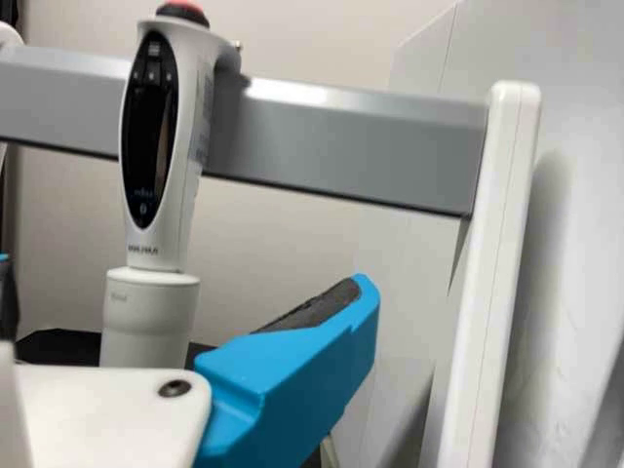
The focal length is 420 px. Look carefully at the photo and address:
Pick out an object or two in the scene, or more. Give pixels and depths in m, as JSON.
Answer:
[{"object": "pipette", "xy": [157, 146], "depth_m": 0.170}]

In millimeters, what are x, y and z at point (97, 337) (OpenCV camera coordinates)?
(-469, 227, 944)

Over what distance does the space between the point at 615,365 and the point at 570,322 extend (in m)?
0.025

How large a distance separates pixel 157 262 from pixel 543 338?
16.8cm

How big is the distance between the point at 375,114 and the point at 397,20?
740mm

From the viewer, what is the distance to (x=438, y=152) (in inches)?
7.25

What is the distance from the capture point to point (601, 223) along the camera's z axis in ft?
0.554

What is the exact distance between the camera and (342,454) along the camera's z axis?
42.5 cm

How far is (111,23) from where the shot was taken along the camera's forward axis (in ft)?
2.928

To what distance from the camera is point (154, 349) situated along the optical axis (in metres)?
0.168

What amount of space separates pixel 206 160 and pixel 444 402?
0.476ft

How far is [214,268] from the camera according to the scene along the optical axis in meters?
0.923

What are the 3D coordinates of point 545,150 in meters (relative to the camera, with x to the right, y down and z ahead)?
(0.112, -0.040, 0.206)

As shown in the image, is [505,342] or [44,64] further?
[44,64]

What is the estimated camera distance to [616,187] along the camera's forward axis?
0.538 ft

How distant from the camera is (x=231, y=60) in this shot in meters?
0.198

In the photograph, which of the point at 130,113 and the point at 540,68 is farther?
the point at 540,68

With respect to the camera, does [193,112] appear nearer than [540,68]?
Yes
